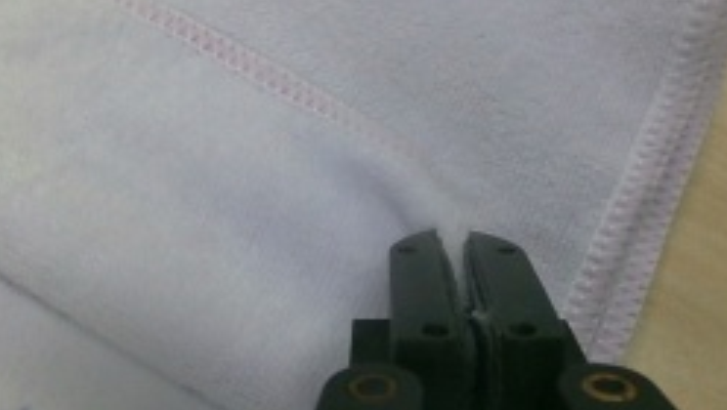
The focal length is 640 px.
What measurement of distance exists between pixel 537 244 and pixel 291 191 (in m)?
0.045

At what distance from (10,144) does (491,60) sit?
0.309 ft

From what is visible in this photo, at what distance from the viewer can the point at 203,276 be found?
10.8cm

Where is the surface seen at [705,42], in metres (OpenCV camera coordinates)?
(0.068, -0.032, 0.126)

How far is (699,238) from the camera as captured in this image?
4.80 inches

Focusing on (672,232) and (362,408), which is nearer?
(362,408)

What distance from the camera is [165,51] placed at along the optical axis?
0.136 m

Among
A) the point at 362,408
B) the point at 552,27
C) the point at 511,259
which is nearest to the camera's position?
the point at 362,408

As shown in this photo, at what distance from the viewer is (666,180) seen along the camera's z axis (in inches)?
4.42

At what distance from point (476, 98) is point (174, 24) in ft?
0.215

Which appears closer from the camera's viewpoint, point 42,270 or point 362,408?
point 362,408

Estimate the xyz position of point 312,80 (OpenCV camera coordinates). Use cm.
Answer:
(-1.0, -2.5, 13.3)

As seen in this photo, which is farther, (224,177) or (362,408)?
(224,177)

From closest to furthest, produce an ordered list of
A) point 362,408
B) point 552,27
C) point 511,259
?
point 362,408
point 511,259
point 552,27

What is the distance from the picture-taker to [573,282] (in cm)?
10.2

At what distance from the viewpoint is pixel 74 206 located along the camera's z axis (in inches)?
4.57

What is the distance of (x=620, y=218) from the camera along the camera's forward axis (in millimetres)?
108

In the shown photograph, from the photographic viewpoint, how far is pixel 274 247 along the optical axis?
0.112 meters

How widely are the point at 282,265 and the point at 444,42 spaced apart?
0.193ft

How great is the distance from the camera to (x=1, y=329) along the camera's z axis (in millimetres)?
109

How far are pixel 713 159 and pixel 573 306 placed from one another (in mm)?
51

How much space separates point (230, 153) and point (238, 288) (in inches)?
1.13

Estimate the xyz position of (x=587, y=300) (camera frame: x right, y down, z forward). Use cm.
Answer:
(3.6, 1.5, 10.0)
